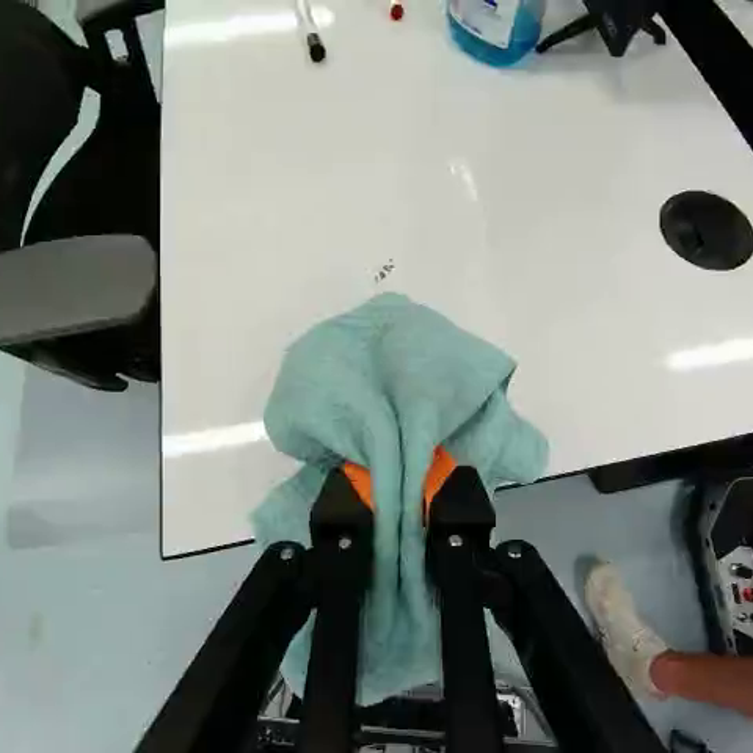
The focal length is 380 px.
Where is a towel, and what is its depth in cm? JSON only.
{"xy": [385, 383], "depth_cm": 16.5}
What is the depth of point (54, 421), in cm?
109.1
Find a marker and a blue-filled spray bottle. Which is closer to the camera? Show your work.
Marker: pixel (311, 32), depth ≈ 42.1 cm
Blue-filled spray bottle: pixel (496, 32), depth ≈ 38.2 cm
Depths: 38.2 < 42.1
Answer: blue-filled spray bottle
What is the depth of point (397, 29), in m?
0.437
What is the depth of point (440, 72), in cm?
41.3
